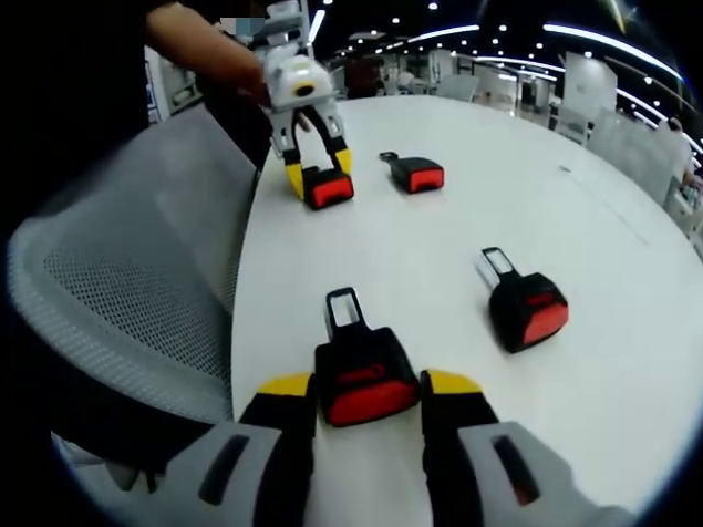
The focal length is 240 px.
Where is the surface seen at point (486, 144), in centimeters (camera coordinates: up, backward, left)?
(27.1, -41.2, -30.0)

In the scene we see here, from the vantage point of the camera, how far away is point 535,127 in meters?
0.640

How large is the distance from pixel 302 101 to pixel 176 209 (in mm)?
194

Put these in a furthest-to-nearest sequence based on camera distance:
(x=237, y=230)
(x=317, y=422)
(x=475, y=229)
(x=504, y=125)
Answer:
(x=504, y=125)
(x=237, y=230)
(x=475, y=229)
(x=317, y=422)

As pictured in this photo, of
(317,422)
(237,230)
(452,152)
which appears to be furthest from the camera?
(452,152)

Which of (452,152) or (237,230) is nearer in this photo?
(237,230)

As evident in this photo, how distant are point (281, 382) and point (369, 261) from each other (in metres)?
0.124

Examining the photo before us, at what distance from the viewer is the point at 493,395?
10.2 cm

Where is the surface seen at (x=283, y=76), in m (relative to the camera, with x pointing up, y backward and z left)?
(0.209, -0.191, 0.077)

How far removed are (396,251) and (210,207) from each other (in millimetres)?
235

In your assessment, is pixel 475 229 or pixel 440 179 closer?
pixel 475 229

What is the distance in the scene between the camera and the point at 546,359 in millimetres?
106

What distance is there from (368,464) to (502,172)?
16.13 inches

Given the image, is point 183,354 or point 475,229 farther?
point 475,229

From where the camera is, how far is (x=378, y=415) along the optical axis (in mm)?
98

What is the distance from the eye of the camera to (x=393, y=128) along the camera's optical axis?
53.0 centimetres

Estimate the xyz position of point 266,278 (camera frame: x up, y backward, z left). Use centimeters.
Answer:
(-1.3, -19.7, 7.5)

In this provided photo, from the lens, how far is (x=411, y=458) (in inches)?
3.42

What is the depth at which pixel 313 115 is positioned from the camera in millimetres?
269

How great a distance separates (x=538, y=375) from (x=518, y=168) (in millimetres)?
371

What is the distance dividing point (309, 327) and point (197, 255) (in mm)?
142

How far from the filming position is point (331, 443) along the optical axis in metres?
0.099

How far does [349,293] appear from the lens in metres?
0.162
